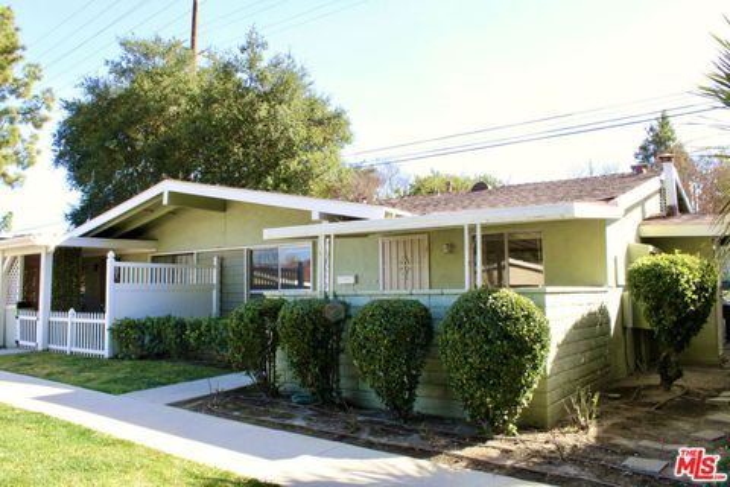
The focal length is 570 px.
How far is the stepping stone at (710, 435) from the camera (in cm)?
600.4
